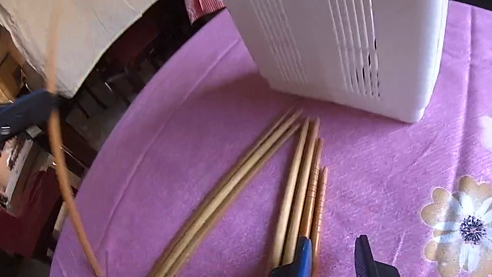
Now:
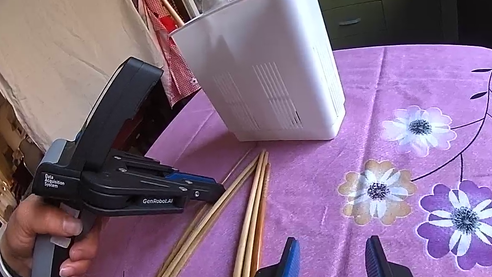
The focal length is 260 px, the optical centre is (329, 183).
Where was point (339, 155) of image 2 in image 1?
[425, 155]
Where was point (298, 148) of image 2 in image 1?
[363, 124]
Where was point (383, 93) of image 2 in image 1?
[478, 71]
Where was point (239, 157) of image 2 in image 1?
[274, 116]
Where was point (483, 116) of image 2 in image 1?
out of view
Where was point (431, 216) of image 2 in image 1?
out of view
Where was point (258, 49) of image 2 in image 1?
out of view
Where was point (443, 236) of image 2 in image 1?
out of view
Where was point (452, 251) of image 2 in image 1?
out of view
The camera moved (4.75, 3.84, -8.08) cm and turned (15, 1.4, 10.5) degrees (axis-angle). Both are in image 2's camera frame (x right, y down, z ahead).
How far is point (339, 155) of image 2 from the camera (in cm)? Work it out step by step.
In image 1: (425, 155)
Lens distortion: too large to triangulate
Depth by eye ≈ 24.2 cm
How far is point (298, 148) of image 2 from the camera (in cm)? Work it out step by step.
In image 1: (363, 124)
Lens distortion: small
Without the rotation = (363, 124) rotated by (-15, -1.4, -10.5) degrees = (351, 188)
Disparity in x = 351 - 298 = 53 px
Pixels from centre = 351 - 329 = 22 px
Depth = (focal length × move right - pixels from centre × move ahead) / disparity = (260 × 4.75 - 22 × (-8.08)) / 53 = (1235 - (-177.76)) / 53 = 1412.76 / 53 = 26.7 cm
